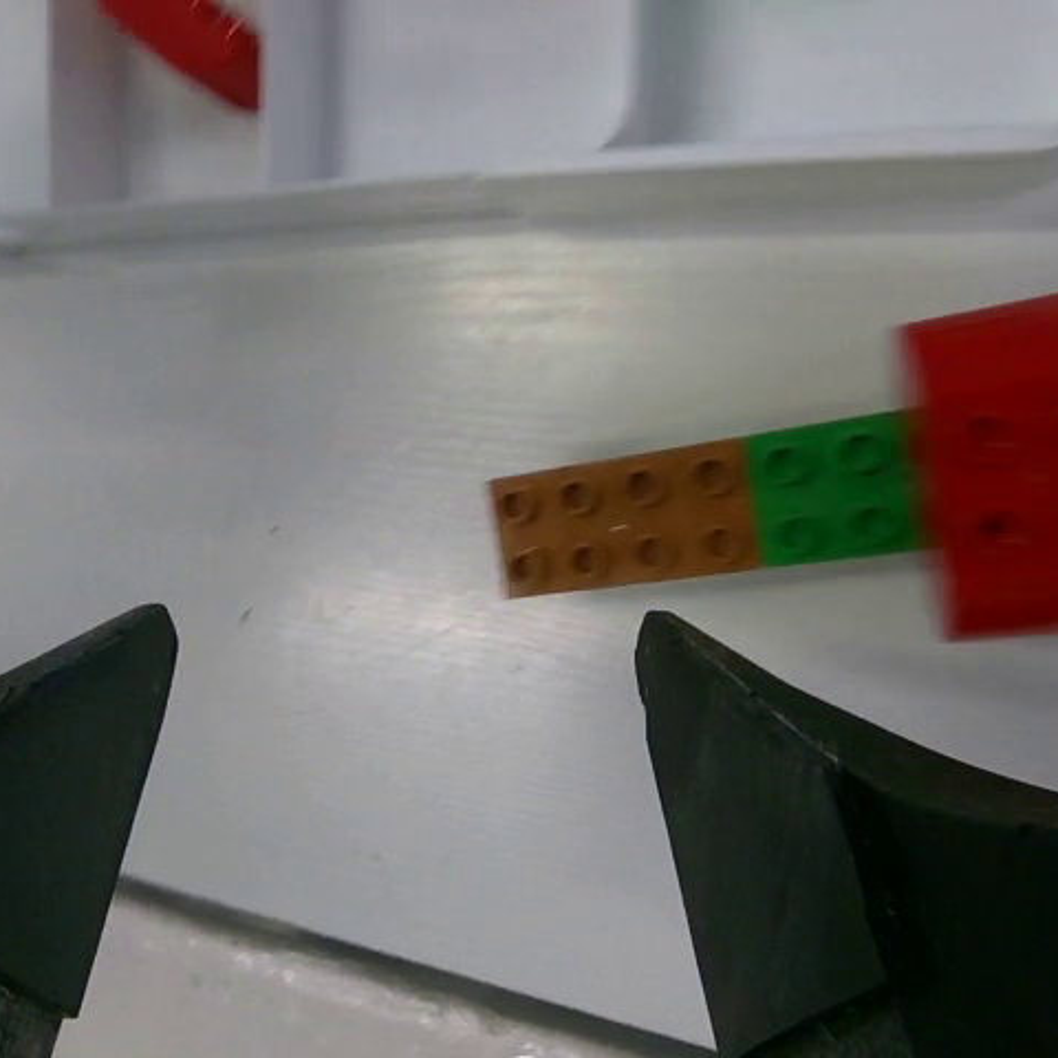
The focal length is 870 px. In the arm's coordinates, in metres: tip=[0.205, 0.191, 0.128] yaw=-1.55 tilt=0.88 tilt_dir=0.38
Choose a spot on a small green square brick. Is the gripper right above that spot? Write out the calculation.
Small green square brick: pixel (834, 483)
Where the gripper would land: (537, 577)
Gap right in the picture ≈ 0.069 m
Gap up in the picture ≈ 0.025 m
Picture right, in the arm's axes = (cos(yaw), sin(yaw)) = (cos(-1.55), sin(-1.55)) = (0.021, -1.000)
Picture up, in the arm's axes = (-sin(yaw), cos(yaw)) = (1.000, 0.021)
Move = gap right × picture right + gap up × picture up = 0.069 × (0.021, -1.000) + 0.025 × (1.000, 0.021) = (0.026, -0.068) m
Target = tip + move = (0.205, 0.191) + (0.026, -0.068) = (0.231, 0.123) m
Length of the move = √(0.026² + (-0.068)²) = 0.073 m
Lined up (within 0.02 m)? 0.073 ≥ 0.02, so no
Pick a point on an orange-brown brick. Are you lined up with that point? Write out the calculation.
Orange-brown brick: pixel (657, 516)
Where the gripper would land: (537, 577)
Gap right in the picture ≈ 0.030 m
Gap up in the picture ≈ 0.016 m
Picture right, in the arm's axes = (cos(yaw), sin(yaw)) = (cos(-1.55), sin(-1.55)) = (0.021, -1.000)
Picture up, in the arm's axes = (-sin(yaw), cos(yaw)) = (1.000, 0.021)
Move = gap right × picture right + gap up × picture up = 0.030 × (0.021, -1.000) + 0.016 × (1.000, 0.021) = (0.017, -0.030) m
Target = tip + move = (0.205, 0.191) + (0.017, -0.030) = (0.222, 0.161) m
Length of the move = √(0.017² + (-0.030)²) = 0.034 m
Lined up (within 0.02 m)? 0.034 ≥ 0.02, so no
